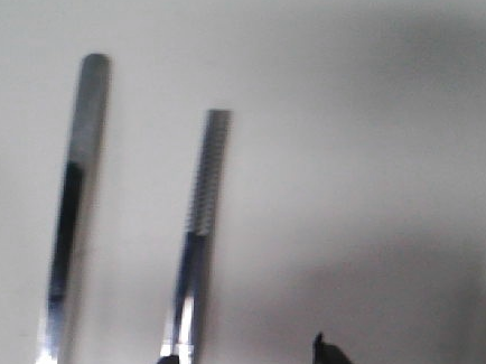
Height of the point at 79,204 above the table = 0 cm.
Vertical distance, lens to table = 18 cm.
